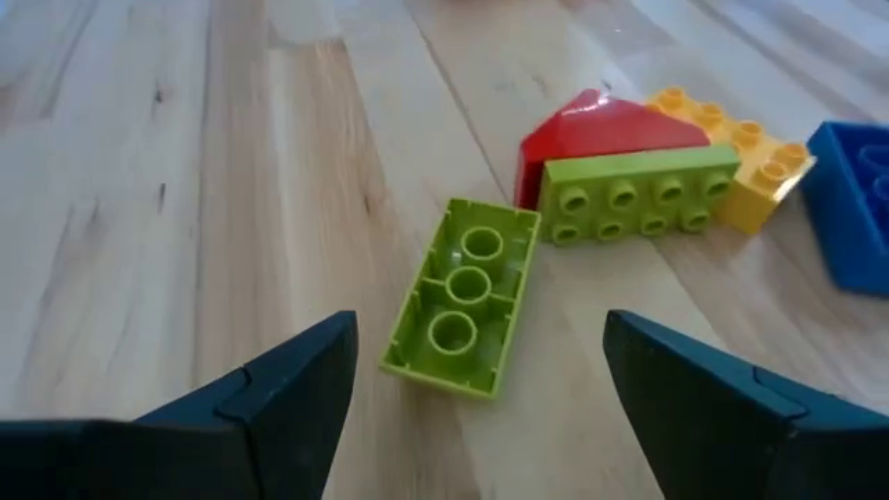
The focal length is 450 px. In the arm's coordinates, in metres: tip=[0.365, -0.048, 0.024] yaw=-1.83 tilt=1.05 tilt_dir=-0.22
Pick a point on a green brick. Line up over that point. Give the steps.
Green brick: pixel (454, 327)
Spot straight below the gripper: (489, 362)
Offset right in the image ≈ -0.009 m
Offset up in the image ≈ 0.010 m
Image right, in the arm's axes = (cos(yaw), sin(yaw)) = (cos(-1.83), sin(-1.83)) = (-0.256, -0.967)
Image up, in the arm's axes = (-sin(yaw), cos(yaw)) = (0.967, -0.256)
Move = offset right × image right + offset up × image up = -0.009 × (-0.256, -0.967) + 0.010 × (0.967, -0.256) = (0.012, 0.006) m
Target = tip + move = (0.365, -0.048) + (0.012, 0.006) = (0.377, -0.042) m
Length of the move = √(0.012² + 0.006²) = 0.013 m
Lined up already (within 0.02 m)? 0.013 < 0.02, so yes
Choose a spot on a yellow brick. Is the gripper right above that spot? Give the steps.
Yellow brick: pixel (775, 161)
Spot straight below the gripper: (489, 362)
Offset right in the image ≈ 0.106 m
Offset up in the image ≈ 0.069 m
Image right, in the arm's axes = (cos(yaw), sin(yaw)) = (cos(-1.83), sin(-1.83)) = (-0.256, -0.967)
Image up, in the arm's axes = (-sin(yaw), cos(yaw)) = (0.967, -0.256)
Move = offset right × image right + offset up × image up = 0.106 × (-0.256, -0.967) + 0.069 × (0.967, -0.256) = (0.040, -0.120) m
Target = tip + move = (0.365, -0.048) + (0.040, -0.120) = (0.405, -0.168) m
Length of the move = √(0.040² + (-0.120)²) = 0.126 m
Lined up (within 0.02 m)? 0.126 ≥ 0.02, so no
